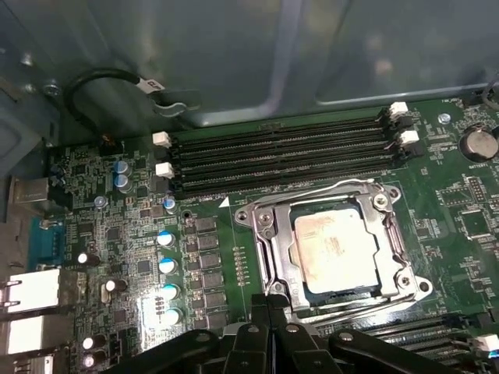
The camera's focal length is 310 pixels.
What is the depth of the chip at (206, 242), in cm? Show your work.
Real size ≈ 1.1 cm
Opposite edges: (198, 244), (217, 240)
Size in pixels = √((217 - 198)² + (244 - 240)²) = 19 px
Distance from the camera = focal length · real size / size in pixels = 310 · 1.1 / 19 = 17.9 cm
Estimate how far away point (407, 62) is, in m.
0.176
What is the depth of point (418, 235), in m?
0.182
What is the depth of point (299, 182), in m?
0.190
